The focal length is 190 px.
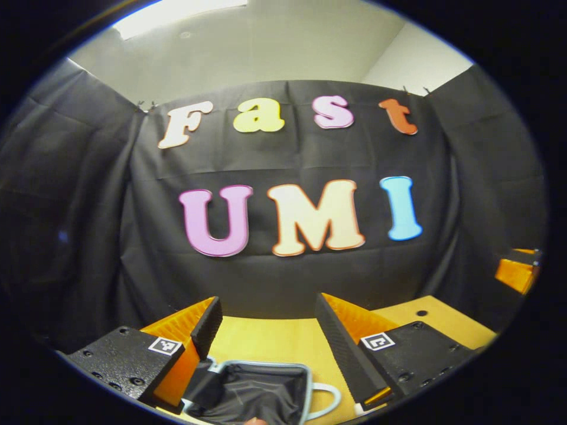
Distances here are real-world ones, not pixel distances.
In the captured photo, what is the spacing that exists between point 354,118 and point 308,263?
2.325 feet

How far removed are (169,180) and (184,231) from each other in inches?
10.42

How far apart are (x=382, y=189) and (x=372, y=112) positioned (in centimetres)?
41.1

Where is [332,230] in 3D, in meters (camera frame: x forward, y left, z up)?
(0.689, -0.186, -0.076)

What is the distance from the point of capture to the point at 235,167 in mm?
705

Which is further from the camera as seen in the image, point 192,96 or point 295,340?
point 192,96

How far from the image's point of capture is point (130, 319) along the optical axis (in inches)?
23.82

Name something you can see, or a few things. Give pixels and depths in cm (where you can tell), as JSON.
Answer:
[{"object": "white handle", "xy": [328, 400]}, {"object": "wooden table", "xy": [272, 339], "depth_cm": 53.0}, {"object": "small suitcase", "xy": [248, 389]}, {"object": "black cloth wall", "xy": [266, 277], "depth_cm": 70.3}]

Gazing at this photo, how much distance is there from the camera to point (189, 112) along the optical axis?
0.728 metres

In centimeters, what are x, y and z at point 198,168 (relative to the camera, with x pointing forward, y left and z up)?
(70.7, 35.0, 21.0)

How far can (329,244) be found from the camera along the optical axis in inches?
27.31

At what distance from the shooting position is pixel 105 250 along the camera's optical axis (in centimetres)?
58.0

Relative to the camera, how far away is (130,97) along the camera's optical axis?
3.074ft

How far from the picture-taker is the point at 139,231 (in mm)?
718

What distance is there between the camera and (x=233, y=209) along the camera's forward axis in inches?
27.32

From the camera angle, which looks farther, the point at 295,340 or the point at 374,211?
the point at 374,211

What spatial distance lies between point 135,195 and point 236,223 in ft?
1.831
